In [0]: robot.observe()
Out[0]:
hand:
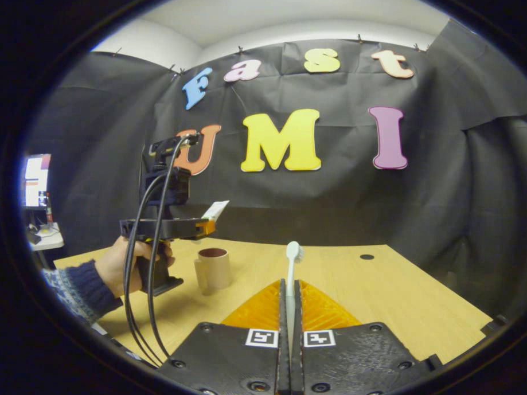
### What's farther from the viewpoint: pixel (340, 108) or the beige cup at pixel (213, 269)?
Pixel (340, 108)

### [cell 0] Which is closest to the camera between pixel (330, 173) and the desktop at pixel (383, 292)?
The desktop at pixel (383, 292)

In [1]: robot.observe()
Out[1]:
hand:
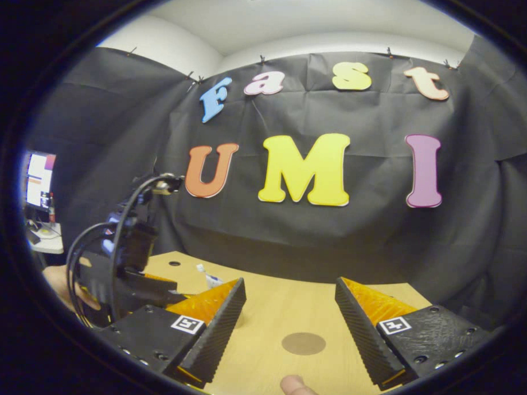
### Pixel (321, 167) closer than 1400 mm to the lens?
Yes

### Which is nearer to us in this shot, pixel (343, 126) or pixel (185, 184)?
Pixel (343, 126)

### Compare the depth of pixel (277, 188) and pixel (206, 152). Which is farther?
Pixel (206, 152)

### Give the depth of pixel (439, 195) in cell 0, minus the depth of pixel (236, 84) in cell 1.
-465 mm

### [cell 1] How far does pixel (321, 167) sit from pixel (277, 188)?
Roughly 199 mm

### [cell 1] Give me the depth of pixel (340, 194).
Roughly 611 mm

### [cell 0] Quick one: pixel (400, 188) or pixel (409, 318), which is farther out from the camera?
Pixel (400, 188)

